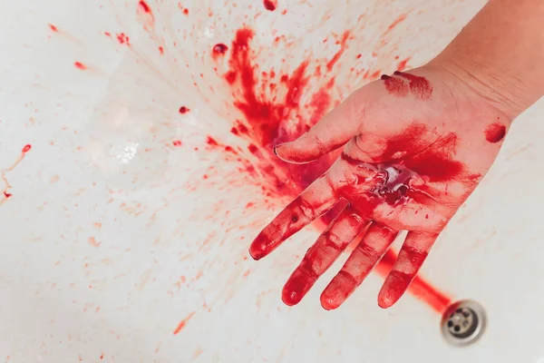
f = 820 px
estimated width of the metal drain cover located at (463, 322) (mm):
65
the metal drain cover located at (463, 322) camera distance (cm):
108.6
